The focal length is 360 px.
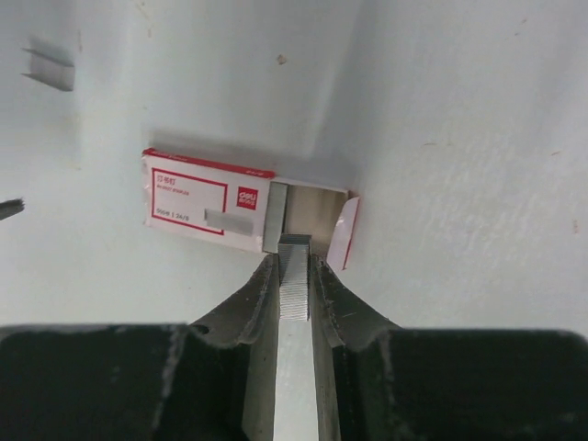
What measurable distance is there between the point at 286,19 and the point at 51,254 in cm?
19.8

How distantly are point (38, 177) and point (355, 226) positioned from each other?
0.183 metres

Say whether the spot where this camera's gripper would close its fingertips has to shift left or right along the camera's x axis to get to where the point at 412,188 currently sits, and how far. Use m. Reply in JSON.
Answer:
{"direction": "right", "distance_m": 0.051}

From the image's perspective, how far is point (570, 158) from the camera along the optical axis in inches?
5.42

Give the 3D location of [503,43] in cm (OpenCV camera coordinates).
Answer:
(7.6, -6.6, 13.1)

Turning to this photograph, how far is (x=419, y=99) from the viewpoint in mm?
144

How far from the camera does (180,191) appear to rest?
0.173m

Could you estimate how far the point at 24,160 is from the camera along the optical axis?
0.204 meters

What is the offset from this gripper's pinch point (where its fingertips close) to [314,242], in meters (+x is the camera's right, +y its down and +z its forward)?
(0.009, -0.008, 0.018)

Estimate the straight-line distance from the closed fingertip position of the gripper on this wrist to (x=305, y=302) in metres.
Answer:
0.018

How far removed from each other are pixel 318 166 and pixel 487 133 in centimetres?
7.0

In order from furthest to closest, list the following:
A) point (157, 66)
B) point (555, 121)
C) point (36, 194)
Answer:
point (36, 194) → point (157, 66) → point (555, 121)

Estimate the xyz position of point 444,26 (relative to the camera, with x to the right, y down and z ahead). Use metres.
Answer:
(0.055, -0.074, 0.134)

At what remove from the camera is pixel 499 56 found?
0.132m

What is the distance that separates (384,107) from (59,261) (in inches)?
8.41

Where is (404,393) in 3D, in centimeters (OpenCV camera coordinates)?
(0.9, 1.5, 3.1)

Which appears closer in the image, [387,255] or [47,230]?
[387,255]

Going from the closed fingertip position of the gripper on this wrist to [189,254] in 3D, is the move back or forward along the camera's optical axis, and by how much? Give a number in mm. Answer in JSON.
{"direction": "forward", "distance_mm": 47}

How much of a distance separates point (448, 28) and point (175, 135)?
0.417 feet

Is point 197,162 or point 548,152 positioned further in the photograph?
point 197,162

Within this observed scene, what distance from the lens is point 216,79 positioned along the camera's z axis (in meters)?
0.161

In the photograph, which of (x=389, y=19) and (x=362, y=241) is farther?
(x=362, y=241)

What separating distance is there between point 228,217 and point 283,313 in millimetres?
52

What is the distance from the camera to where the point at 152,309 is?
217mm

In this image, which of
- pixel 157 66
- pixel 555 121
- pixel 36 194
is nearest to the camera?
pixel 555 121

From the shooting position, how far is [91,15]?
166mm

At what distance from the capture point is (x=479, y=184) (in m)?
0.149
